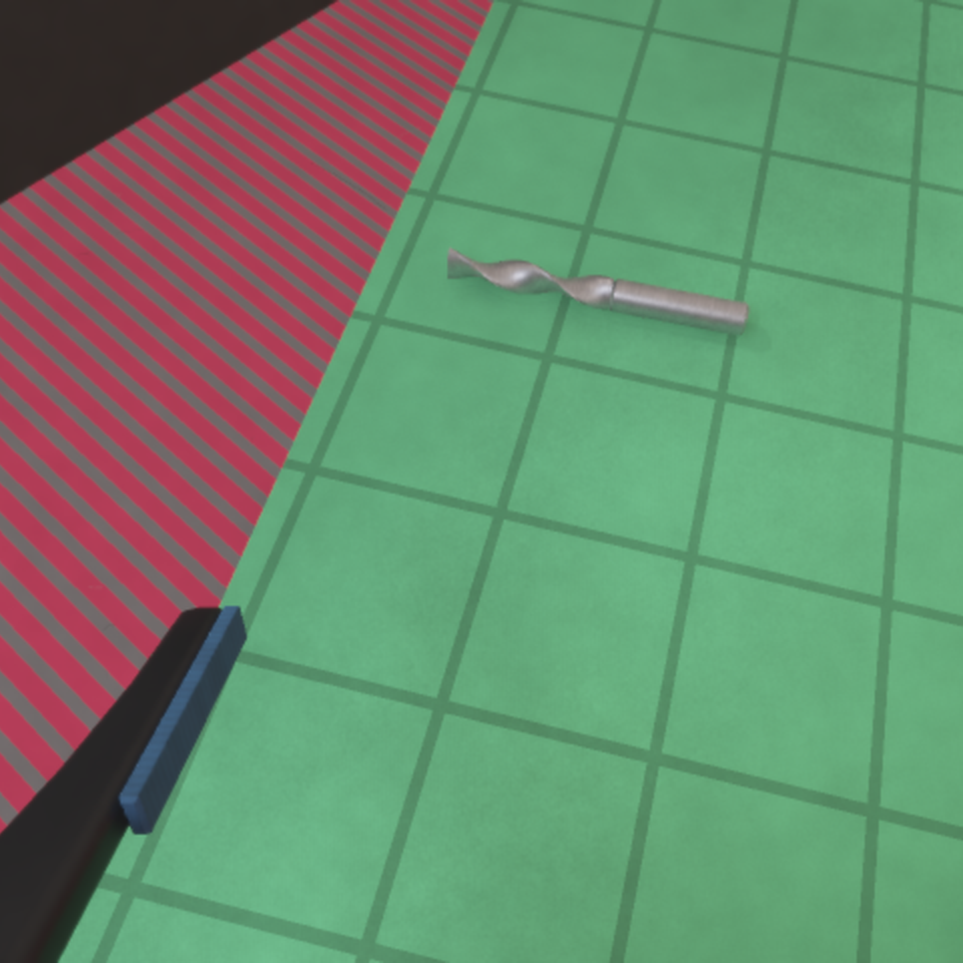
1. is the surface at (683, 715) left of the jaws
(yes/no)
no
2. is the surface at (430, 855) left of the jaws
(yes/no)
yes
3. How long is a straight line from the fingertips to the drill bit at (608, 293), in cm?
17 centimeters, roughly.
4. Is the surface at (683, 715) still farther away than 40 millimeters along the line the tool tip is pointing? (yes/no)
yes
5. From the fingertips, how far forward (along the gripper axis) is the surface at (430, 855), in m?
I'd say 0.03 meters.
